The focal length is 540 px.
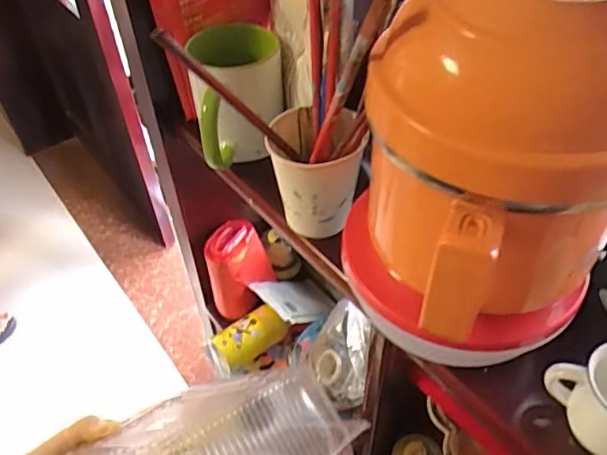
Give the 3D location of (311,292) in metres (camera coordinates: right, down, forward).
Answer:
(0.011, 0.089, 0.746)

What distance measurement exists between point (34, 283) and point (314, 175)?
5.651 feet

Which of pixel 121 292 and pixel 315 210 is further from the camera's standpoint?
pixel 121 292

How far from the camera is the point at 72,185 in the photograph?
213.0cm

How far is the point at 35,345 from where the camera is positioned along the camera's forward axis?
1.752 meters

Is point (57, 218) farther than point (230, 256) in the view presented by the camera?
Yes

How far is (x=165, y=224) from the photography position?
180.0 centimetres

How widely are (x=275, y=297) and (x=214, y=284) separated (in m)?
0.078

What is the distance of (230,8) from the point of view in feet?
1.646

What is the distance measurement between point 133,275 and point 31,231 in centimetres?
46.4

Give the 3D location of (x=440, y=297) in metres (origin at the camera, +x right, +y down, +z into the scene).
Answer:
(0.061, 0.031, 0.243)

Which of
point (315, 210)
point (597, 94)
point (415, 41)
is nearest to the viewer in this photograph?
point (597, 94)

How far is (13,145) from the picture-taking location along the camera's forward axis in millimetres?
2253

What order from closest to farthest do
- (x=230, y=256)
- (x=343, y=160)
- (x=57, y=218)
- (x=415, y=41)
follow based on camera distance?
(x=415, y=41), (x=343, y=160), (x=230, y=256), (x=57, y=218)

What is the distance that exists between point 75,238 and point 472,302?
1.849m

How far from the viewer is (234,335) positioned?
0.664 meters

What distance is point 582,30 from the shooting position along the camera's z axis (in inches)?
7.93

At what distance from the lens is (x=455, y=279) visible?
0.230 m

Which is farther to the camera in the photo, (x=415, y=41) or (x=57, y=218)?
(x=57, y=218)

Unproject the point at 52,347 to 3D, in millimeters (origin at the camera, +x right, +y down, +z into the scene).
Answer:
(-806, 386, 1747)

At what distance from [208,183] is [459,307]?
20.73 inches

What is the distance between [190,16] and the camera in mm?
469

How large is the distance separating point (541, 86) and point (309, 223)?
0.238 metres
